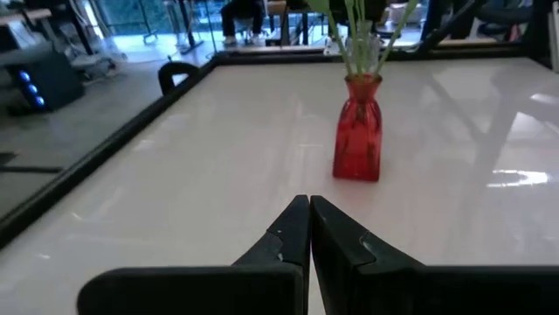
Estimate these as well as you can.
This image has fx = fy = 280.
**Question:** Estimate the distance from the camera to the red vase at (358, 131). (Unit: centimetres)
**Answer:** 29.5cm

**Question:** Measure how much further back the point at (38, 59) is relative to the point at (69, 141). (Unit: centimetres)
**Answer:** 36.1cm

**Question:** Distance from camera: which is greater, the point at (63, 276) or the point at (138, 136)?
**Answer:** the point at (138, 136)

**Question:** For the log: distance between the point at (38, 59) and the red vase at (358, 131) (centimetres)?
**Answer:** 342.1cm

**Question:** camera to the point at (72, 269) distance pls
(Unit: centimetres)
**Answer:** 25.7cm

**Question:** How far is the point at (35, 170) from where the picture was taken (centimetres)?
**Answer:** 193.6cm

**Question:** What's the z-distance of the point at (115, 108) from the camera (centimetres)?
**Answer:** 273.9cm

